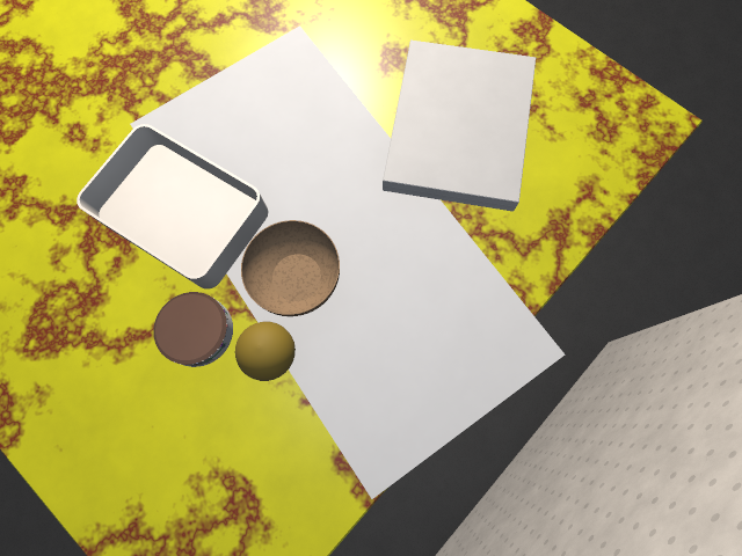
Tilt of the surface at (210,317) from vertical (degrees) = 90
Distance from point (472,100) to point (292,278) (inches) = 13
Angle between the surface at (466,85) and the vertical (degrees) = 90
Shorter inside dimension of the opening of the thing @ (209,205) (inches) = 5
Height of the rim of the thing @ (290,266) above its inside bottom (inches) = 2
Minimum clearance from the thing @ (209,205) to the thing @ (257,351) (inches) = 3
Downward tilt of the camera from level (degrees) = 74
